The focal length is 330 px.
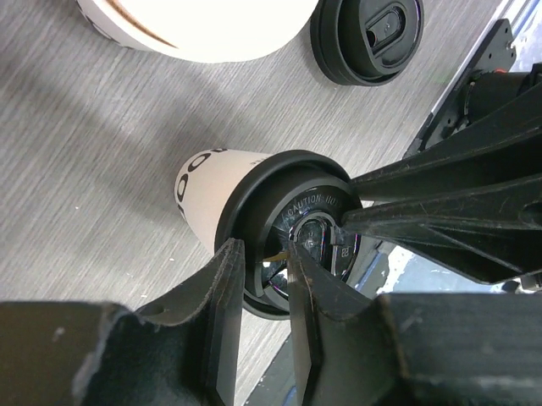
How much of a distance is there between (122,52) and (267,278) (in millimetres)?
163

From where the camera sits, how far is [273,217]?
0.146 metres

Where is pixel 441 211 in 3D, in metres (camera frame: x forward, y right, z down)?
(0.138, 0.071, 0.003)

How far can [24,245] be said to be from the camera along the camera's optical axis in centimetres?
20.3

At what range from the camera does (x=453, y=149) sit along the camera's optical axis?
146mm

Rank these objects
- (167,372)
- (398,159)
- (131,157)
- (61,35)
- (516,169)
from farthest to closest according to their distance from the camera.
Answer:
(398,159)
(131,157)
(61,35)
(516,169)
(167,372)

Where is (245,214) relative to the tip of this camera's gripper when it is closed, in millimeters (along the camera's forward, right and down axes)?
(4, -9, -14)

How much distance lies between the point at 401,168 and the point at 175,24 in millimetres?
115

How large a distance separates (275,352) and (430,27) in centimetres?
38.5

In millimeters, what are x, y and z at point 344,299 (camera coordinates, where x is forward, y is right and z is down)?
(80, 18, 23)

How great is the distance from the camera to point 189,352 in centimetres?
5.1

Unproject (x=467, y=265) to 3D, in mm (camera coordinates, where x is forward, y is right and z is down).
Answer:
(166, 99, 30)

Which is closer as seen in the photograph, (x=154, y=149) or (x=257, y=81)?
(x=154, y=149)

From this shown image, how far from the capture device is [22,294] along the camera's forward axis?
210 mm

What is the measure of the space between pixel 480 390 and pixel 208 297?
0.063 m

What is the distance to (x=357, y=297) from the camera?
83mm

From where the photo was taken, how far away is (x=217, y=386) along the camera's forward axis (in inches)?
2.99

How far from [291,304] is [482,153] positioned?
0.101 meters

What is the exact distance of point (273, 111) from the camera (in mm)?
272

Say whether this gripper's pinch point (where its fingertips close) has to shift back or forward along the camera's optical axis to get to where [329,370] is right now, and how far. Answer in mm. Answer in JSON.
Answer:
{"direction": "back", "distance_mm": 91}

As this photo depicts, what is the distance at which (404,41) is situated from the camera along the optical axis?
266 mm

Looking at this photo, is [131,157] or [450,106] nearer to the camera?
[131,157]

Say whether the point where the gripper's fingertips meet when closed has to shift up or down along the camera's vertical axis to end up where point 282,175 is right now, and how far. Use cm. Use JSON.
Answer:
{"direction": "up", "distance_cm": 3.2}

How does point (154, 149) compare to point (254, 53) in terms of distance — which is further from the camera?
point (154, 149)

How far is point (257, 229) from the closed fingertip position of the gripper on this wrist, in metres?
0.009

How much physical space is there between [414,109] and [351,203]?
256 millimetres

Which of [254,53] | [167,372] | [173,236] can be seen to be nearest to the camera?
[167,372]
